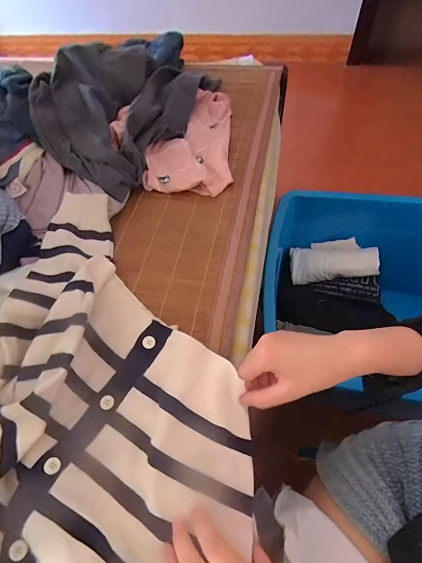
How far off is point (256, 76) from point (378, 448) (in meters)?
0.766

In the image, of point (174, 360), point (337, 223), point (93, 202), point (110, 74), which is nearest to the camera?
point (174, 360)

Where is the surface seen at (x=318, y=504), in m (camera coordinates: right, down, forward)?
(0.133, 0.275, 0.379)

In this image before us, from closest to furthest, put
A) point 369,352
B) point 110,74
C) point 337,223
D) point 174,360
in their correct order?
point 369,352, point 174,360, point 110,74, point 337,223

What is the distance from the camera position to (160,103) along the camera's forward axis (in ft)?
1.984

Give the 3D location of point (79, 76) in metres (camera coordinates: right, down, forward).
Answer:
(-0.231, -0.363, 0.541)

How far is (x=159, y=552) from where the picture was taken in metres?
0.278

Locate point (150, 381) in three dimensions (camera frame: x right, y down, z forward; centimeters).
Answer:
(-7.1, 11.6, 35.7)

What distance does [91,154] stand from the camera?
506mm

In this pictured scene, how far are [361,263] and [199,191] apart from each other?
16.88 inches

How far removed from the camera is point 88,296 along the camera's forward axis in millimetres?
381

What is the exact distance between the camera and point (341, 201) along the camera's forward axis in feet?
2.301

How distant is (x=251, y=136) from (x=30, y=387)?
0.552 metres

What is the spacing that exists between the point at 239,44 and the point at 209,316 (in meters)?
1.840

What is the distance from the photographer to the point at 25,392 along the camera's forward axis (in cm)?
34.8

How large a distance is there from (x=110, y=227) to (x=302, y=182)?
132.8 cm

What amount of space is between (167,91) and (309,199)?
381mm

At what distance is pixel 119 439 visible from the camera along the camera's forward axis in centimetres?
33.6

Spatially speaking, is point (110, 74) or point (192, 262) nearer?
point (192, 262)

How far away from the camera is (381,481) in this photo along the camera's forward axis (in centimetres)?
36.6

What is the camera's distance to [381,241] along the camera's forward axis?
2.539 feet

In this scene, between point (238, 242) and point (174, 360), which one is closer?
point (174, 360)

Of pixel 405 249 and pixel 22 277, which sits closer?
pixel 22 277
